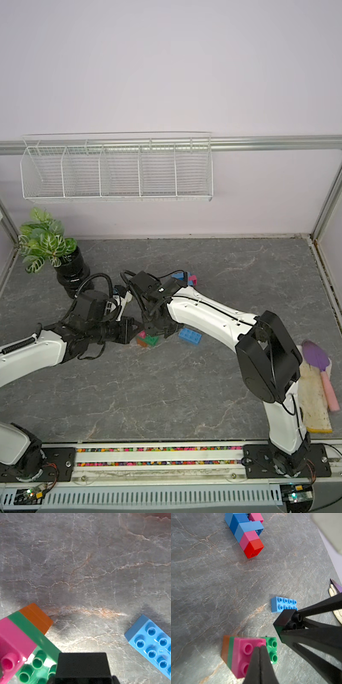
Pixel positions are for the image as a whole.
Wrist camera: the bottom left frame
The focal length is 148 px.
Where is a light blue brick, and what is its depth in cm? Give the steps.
Location: (157, 647)
Opposite edges: (148, 660), (168, 636)
Apparent size = √((168 − 148)² + (660 − 636)²) = 31 px
Actual size ≈ 3.0 cm
Distance = focal length × actual size ÷ apparent size = 148 × 3.0 ÷ 31 = 14.3 cm
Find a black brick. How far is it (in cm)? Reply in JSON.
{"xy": [82, 665], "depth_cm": 8.7}
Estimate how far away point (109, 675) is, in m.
0.082
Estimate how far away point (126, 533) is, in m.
0.154
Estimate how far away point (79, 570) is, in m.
0.161
